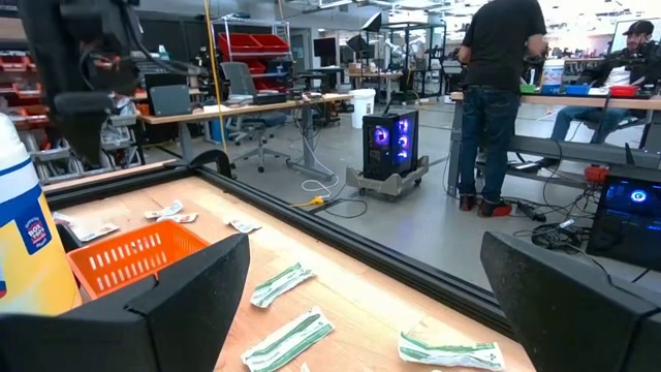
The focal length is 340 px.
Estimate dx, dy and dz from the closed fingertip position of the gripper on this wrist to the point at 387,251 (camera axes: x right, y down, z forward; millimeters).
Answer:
(60, 61, 305)

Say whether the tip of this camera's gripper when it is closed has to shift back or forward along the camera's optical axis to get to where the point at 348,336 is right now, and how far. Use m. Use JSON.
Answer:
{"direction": "forward", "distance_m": 0.194}

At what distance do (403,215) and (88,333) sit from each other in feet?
6.891

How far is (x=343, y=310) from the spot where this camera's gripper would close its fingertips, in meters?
0.250

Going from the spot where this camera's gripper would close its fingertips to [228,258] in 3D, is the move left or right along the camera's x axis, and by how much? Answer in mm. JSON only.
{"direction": "left", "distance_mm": 38}

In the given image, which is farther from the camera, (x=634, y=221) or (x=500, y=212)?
(x=500, y=212)

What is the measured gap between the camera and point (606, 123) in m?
1.794

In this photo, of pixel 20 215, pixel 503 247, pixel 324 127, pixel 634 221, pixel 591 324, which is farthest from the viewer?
pixel 324 127

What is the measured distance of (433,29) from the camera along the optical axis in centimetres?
427.7

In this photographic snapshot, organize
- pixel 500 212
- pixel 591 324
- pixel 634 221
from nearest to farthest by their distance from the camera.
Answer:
pixel 591 324, pixel 634 221, pixel 500 212

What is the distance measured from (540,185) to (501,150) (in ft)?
2.665

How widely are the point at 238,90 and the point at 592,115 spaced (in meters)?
2.364

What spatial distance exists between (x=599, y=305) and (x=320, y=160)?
10.326 ft

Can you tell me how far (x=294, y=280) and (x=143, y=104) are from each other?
2.011 metres

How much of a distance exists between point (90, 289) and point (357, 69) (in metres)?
4.073

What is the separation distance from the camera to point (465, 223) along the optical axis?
1941 millimetres

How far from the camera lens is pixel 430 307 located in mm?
332

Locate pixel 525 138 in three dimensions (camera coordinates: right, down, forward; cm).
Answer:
(107.4, -26.7, 183.2)

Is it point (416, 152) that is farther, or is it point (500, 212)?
point (416, 152)

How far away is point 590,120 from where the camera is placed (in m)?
1.910

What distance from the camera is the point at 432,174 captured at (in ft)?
9.137

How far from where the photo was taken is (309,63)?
4257mm

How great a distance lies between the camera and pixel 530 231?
5.952ft

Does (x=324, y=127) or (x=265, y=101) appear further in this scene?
(x=324, y=127)

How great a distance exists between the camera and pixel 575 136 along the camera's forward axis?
2.049 metres

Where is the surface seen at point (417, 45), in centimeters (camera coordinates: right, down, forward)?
(113.7, -184.1, 433.8)

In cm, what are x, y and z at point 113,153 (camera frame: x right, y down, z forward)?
(-128.5, -20.0, 196.0)
